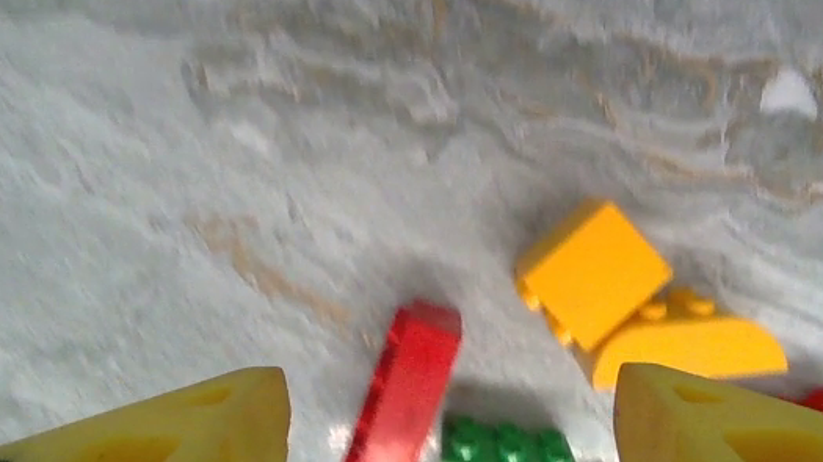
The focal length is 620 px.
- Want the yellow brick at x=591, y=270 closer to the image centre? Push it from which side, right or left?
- Right
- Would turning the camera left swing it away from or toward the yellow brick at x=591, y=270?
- Away from
